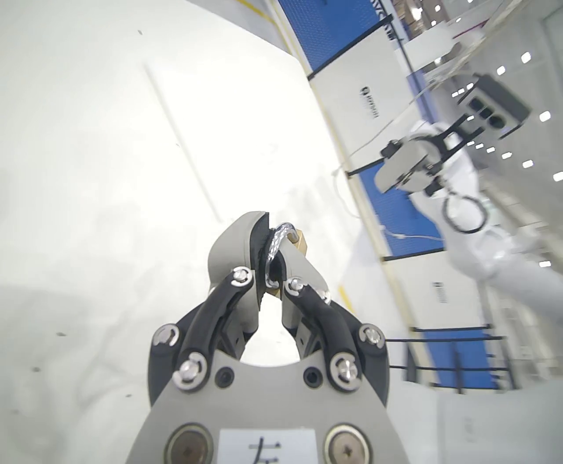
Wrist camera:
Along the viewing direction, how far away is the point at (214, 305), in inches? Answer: Looks like 3.0 inches.
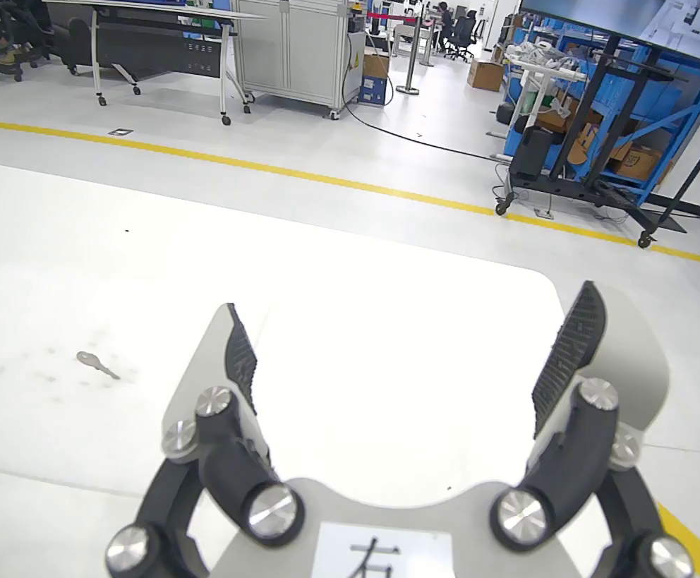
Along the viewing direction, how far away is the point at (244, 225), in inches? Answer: Looks like 18.5 inches.
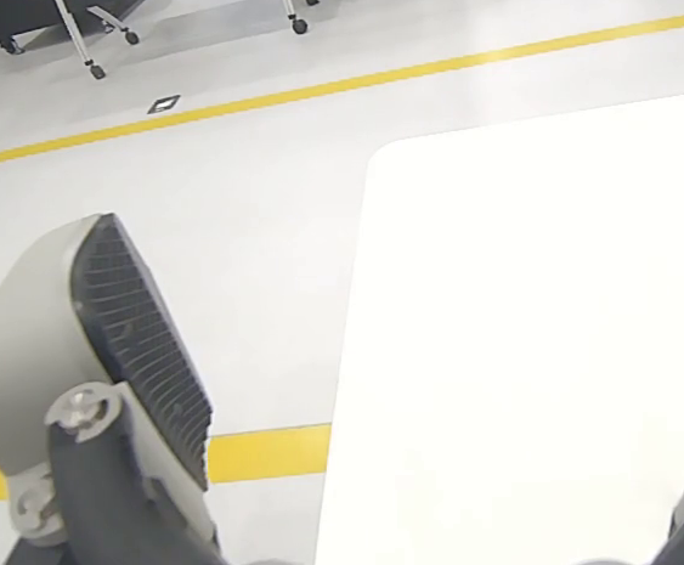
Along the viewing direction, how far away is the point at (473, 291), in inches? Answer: Looks like 14.3 inches.
